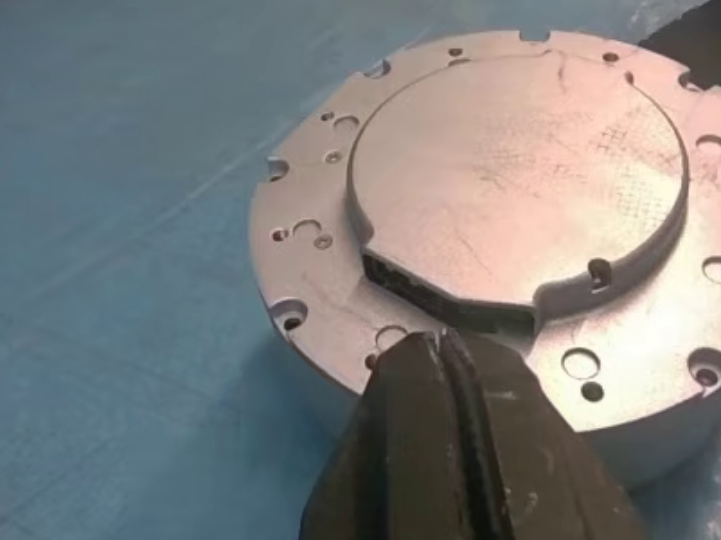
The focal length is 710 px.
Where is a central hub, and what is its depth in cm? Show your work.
Location: (520, 186)
Endpoints: (347, 190), (685, 190)
Size in the image = 685 - 347 = 338 px
Actual size ~ 5.5 cm
Distance = focal length * actual size / size in the image = 710 * 5.5 / 338 = 11.6 cm
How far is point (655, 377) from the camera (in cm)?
9.9
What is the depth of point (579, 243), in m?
0.109
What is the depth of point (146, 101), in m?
0.263
